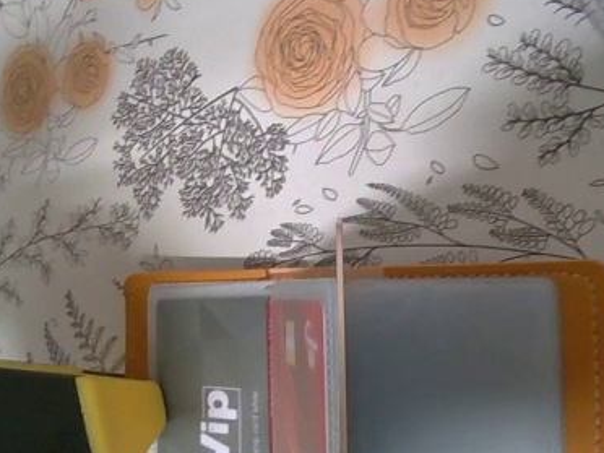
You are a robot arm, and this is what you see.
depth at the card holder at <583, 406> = 14.1 centimetres
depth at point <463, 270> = 16.2 centimetres
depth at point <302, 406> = 17.4 centimetres
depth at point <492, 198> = 16.2 centimetres
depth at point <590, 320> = 14.3 centimetres
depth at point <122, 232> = 24.2 centimetres
